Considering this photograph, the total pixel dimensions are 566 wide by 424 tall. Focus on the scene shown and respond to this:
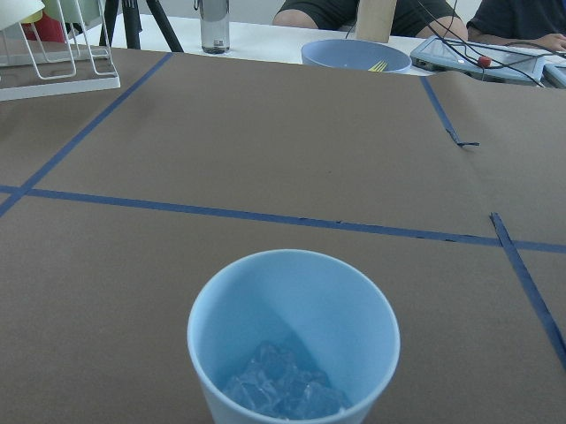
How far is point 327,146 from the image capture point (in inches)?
17.55

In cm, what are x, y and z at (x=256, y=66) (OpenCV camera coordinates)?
(-4.2, -22.7, 63.2)

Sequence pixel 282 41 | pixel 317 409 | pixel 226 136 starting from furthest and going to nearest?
1. pixel 282 41
2. pixel 226 136
3. pixel 317 409

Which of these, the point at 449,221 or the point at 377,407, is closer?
the point at 377,407

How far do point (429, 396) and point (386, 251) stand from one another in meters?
0.116

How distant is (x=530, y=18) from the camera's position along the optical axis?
137.6cm

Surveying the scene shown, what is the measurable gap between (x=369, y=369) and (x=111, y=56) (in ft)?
2.054

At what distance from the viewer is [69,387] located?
21.7cm

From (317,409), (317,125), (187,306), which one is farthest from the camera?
(317,125)

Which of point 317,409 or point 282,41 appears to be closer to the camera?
point 317,409

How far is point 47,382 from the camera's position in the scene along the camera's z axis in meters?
0.218

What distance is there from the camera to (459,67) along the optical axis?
94.4cm

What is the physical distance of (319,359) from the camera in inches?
7.87

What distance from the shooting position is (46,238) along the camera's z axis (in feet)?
1.003

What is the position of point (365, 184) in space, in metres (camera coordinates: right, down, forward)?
(0.078, -0.029, 0.390)

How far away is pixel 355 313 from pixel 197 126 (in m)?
0.343

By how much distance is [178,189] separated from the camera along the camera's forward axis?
1.197 ft

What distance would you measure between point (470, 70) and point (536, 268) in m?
0.756

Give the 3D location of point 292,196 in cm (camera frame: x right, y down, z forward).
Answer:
(0.8, -1.6, 36.7)

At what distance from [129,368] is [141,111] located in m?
0.340

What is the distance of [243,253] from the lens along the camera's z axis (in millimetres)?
306

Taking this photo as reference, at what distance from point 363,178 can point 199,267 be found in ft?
0.615

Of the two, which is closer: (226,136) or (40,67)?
(226,136)
